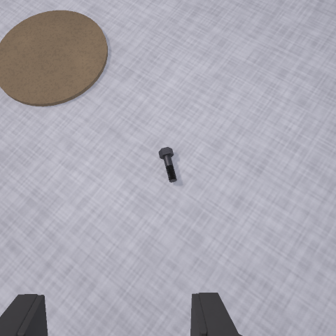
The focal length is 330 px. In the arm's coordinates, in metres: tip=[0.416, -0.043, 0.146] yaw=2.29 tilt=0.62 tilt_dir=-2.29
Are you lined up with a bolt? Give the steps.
Bolt: at (168, 162)
Going straight down, the gripper lands at: (150, 308)
Error right in the image ≈ 0.014 m
Error up in the image ≈ 0.098 m
Image right, in the arm's axes = (cos(yaw), sin(yaw)) = (cos(2.29), sin(2.29)) = (-0.659, 0.752)
Image up, in the arm's axes = (-sin(yaw), cos(yaw)) = (-0.752, -0.659)
Move = error right × image right + error up × image up = 0.014 × (-0.659, 0.752) + 0.098 × (-0.752, -0.659) = (-0.083, -0.054) m
Goal = tip + move = (0.416, -0.043) + (-0.083, -0.054) = (0.333, -0.097) m
Length of the move = √((-0.083)² + (-0.054)²) = 0.099 m
Lined up (within 0.02 m)? 0.099 ≥ 0.02, so no
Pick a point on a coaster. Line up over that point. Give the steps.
Coaster: at (50, 58)
Going straight down, the gripper lands at: (150, 308)
Error right in the image ≈ -0.088 m
Error up in the image ≈ 0.203 m
Image right, in the arm's axes = (cos(yaw), sin(yaw)) = (cos(2.29), sin(2.29)) = (-0.659, 0.752)
Image up, in the arm's axes = (-sin(yaw), cos(yaw)) = (-0.752, -0.659)
Move = error right × image right + error up × image up = -0.088 × (-0.659, 0.752) + 0.203 × (-0.752, -0.659) = (-0.095, -0.200) m
Goal = tip + move = (0.416, -0.043) + (-0.095, -0.200) = (0.321, -0.243) m
Length of the move = √((-0.095)² + (-0.200)²) = 0.221 m
Lined up before the move (within 0.02 m)? 0.221 ≥ 0.02, so no
